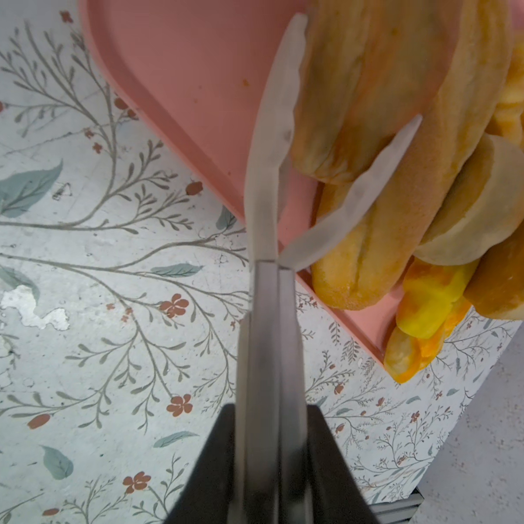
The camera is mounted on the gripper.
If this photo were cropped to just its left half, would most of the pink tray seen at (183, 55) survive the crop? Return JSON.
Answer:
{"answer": "yes"}
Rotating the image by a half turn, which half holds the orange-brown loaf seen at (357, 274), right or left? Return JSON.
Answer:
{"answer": "left"}
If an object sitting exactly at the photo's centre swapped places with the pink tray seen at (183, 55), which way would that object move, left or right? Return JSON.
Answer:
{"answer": "left"}
